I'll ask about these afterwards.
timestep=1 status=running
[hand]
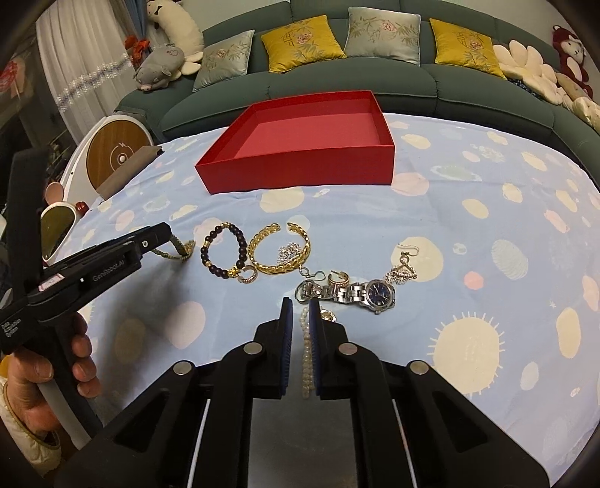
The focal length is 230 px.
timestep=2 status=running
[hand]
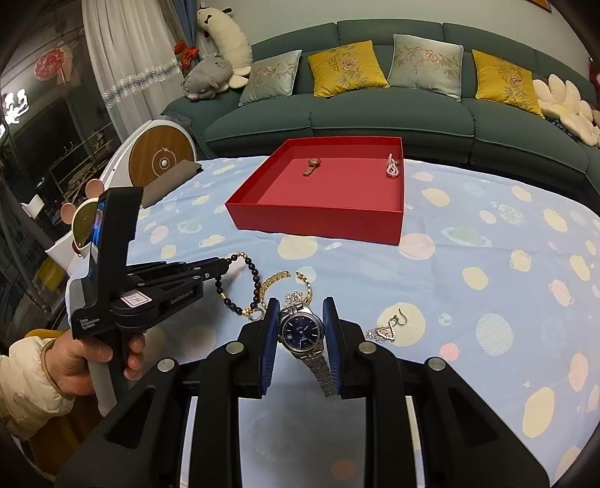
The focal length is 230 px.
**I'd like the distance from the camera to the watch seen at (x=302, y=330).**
Approx. 4.5 inches.

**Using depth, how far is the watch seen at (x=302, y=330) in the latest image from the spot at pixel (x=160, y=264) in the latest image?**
Approx. 7.4 inches.

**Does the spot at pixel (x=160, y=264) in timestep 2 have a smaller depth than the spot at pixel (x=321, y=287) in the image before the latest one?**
No.

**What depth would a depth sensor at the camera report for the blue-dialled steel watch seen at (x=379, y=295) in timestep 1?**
Approx. 6.4 inches.

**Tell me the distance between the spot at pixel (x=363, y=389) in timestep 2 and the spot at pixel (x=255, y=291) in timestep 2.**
Approx. 8.2 inches.

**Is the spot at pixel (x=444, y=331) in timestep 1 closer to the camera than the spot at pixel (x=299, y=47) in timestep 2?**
Yes.

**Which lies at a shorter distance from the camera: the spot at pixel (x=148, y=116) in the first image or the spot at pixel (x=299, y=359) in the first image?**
The spot at pixel (x=299, y=359) in the first image.

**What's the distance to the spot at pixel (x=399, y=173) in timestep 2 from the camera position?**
Approx. 14.4 inches.

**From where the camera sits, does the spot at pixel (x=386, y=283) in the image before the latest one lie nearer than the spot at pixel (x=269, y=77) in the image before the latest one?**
Yes.

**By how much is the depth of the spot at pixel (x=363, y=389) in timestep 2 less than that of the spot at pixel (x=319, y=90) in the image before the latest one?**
28.0 inches.

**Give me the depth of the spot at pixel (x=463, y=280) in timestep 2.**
Approx. 8.1 inches.

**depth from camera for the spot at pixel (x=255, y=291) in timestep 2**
Approx. 10.2 inches.

